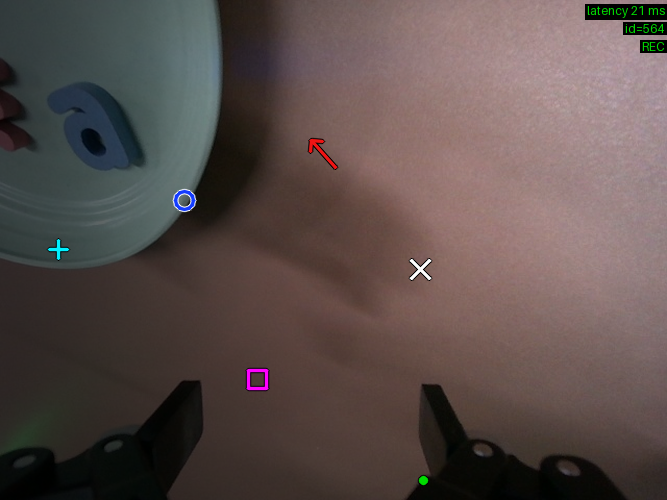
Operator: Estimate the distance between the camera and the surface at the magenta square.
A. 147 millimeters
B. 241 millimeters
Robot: B.
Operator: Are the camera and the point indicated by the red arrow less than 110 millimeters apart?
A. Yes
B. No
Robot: B.
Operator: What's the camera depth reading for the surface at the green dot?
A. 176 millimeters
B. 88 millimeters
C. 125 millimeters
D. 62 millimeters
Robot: B.
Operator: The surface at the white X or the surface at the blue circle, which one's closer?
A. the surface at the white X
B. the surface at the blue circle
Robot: B.
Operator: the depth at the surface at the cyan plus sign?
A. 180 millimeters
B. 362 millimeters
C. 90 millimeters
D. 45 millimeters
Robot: A.
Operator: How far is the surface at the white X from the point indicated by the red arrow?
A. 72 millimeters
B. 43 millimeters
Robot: A.
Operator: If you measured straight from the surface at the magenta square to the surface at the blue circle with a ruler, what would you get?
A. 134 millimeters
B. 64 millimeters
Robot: A.
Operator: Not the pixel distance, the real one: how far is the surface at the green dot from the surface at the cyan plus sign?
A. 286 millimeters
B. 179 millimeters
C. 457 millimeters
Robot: B.
